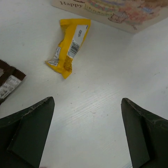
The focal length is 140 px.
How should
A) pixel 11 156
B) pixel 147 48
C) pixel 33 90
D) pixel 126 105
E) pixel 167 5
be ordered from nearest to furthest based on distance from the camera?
pixel 11 156
pixel 126 105
pixel 167 5
pixel 33 90
pixel 147 48

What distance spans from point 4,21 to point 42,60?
0.098 m

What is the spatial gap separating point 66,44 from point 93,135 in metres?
0.202

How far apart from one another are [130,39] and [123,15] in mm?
78

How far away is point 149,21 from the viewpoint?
0.275 metres

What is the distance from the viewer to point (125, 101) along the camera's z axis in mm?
127

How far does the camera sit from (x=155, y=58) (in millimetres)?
357

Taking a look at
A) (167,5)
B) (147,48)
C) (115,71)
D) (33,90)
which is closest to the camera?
(167,5)

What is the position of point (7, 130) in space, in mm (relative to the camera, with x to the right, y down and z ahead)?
(-39, 24, 72)

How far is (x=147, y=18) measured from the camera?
0.873 ft

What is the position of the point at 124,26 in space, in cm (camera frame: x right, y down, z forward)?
(9.4, -13.4, 31.4)

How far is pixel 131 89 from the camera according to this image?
33.5cm

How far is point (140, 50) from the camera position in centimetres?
34.5

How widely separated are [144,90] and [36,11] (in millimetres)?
306

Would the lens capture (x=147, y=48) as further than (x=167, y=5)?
Yes

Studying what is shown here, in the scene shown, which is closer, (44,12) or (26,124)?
(26,124)

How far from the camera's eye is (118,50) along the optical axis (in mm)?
329

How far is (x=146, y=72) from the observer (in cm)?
34.8

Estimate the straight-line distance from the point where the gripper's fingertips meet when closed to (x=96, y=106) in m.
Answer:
0.166

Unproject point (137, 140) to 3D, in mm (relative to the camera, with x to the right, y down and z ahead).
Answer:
(37, 39, 92)

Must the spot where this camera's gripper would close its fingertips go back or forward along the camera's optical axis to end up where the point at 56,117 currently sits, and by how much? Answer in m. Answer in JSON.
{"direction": "forward", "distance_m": 0.136}

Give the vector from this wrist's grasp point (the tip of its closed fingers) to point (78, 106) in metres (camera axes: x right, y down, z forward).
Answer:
(-0.016, 0.031, 0.149)

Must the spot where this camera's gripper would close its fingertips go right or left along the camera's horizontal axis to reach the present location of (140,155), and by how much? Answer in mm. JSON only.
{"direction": "right", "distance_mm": 34}

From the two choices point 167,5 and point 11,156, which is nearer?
point 11,156

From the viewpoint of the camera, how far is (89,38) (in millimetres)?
310

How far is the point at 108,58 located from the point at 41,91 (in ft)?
0.542

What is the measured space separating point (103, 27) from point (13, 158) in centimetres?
31.0
